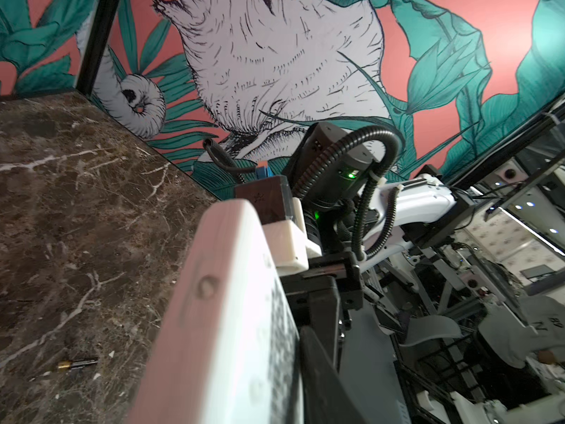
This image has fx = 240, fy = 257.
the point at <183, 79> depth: 640 mm
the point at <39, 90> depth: 538 mm
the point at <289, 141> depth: 708 mm
